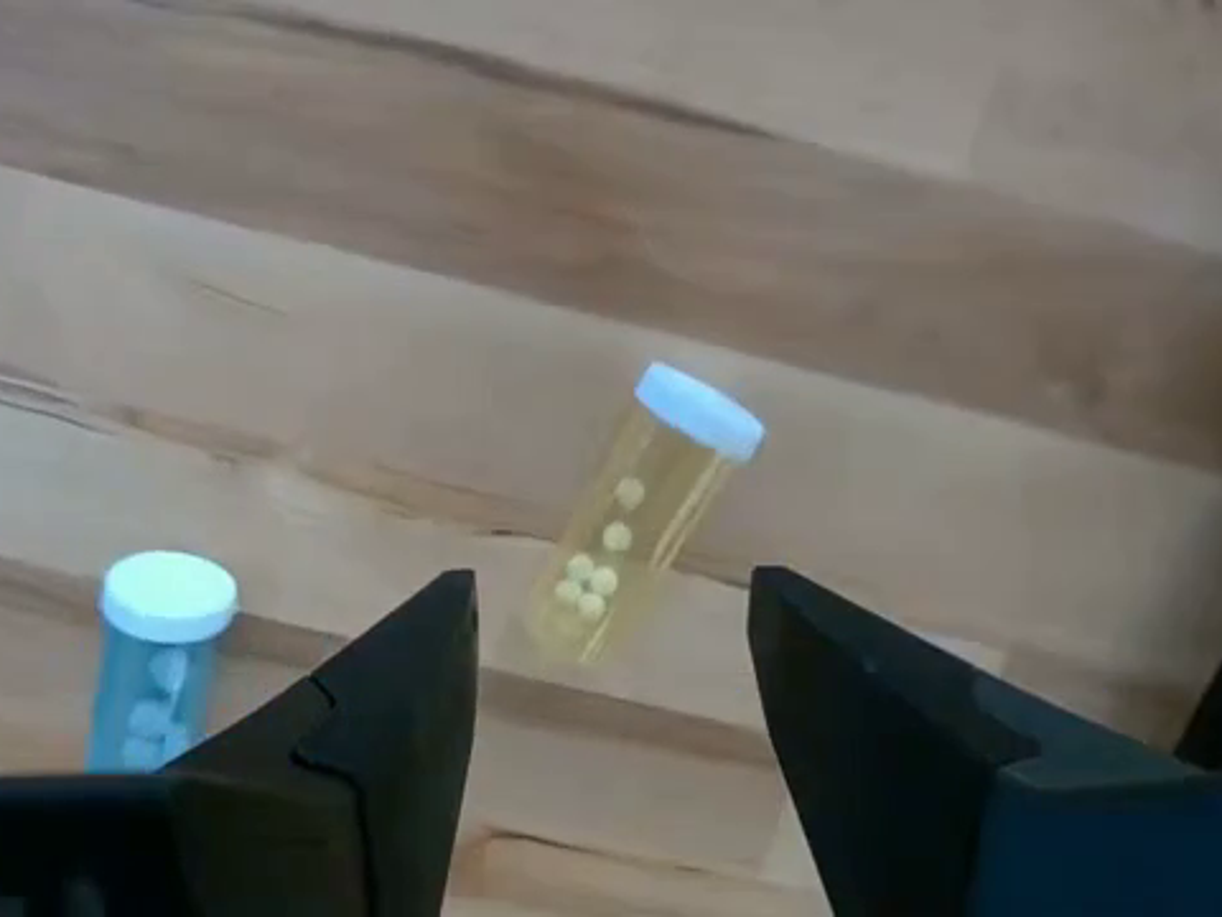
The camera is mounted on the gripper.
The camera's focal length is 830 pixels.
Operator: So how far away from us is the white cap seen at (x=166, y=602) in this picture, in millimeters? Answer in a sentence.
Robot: The camera is separated from the white cap seen at (x=166, y=602) by 186 millimeters.
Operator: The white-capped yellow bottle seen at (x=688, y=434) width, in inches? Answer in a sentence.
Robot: Side to side, the width of the white-capped yellow bottle seen at (x=688, y=434) is about 1.0 inches.
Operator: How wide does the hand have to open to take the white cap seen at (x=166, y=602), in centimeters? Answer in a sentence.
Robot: The span of the white cap seen at (x=166, y=602) from edge to edge is 2.9 centimeters.
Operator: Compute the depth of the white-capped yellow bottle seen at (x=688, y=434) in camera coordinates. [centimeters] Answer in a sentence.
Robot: The estimated depth of the white-capped yellow bottle seen at (x=688, y=434) from the camera is 18.2 centimeters.
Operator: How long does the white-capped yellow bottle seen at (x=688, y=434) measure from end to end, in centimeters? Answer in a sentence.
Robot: End to end, the white-capped yellow bottle seen at (x=688, y=434) spans about 7.5 centimeters.
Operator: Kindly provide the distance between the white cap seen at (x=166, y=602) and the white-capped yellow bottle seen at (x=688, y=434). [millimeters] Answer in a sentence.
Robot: The distance separating the white cap seen at (x=166, y=602) and the white-capped yellow bottle seen at (x=688, y=434) is roughly 123 millimeters.
